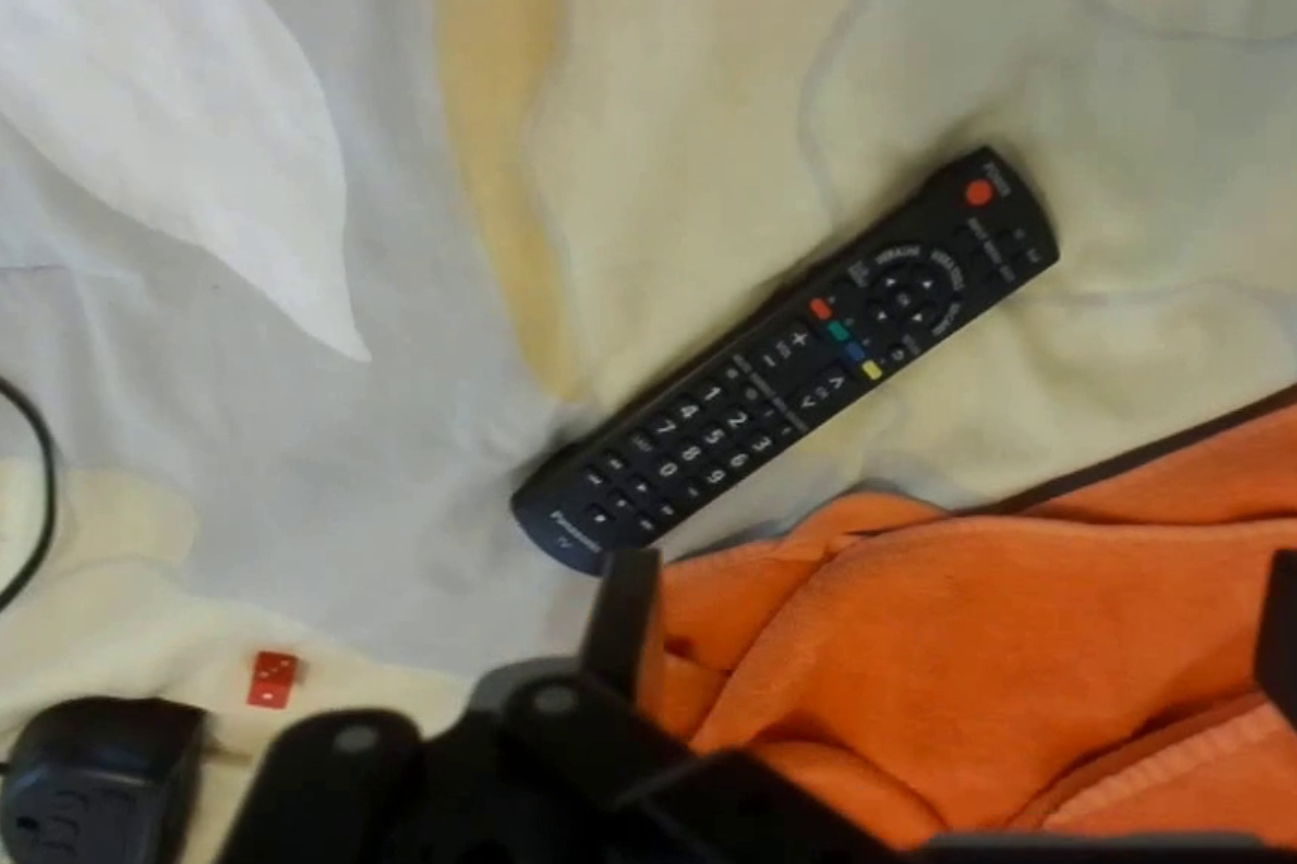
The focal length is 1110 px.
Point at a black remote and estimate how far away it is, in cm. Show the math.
Location: (953, 251)
Opposite edges: (537, 542), (1031, 191)
Span in pixels = √((1031 - 537)² + (542 - 191)²) = 606 px
Actual span ≈ 21.4 cm
Depth = focal length × actual span / span in pixels = 1110 × 21.4 / 606 = 39.2 cm
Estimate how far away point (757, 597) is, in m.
0.43
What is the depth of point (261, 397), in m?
0.40
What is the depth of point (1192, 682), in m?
0.43
